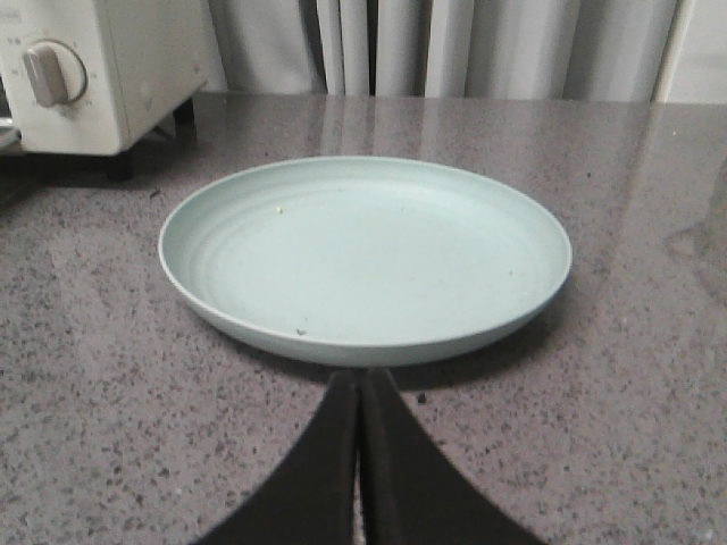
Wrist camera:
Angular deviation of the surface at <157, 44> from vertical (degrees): 1
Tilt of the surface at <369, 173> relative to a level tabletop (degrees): 54
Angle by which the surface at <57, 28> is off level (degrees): 88
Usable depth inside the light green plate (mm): 24
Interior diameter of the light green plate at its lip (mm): 195
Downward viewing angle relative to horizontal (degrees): 31
